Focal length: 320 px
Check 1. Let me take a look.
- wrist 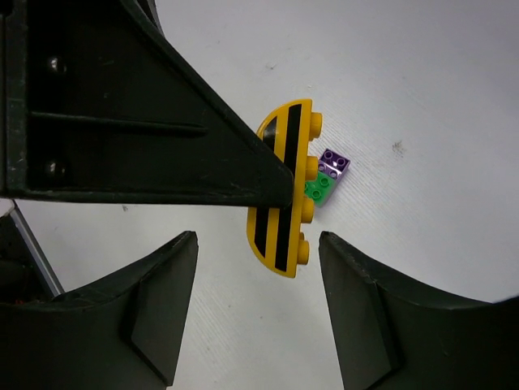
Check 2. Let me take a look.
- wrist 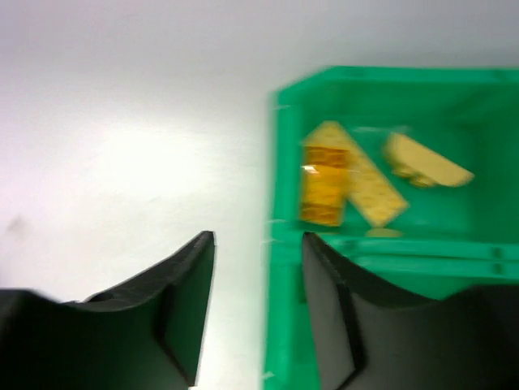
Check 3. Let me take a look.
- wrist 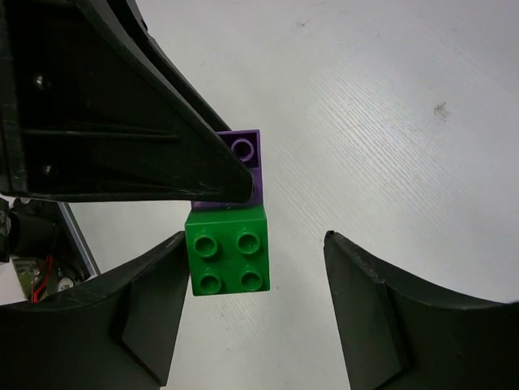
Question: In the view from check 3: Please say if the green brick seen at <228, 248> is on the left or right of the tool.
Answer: Left.

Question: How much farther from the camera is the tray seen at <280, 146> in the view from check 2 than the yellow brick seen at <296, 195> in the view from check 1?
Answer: 5.1 in.

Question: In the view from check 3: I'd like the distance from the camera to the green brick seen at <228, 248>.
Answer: Approximately 4.7 in.

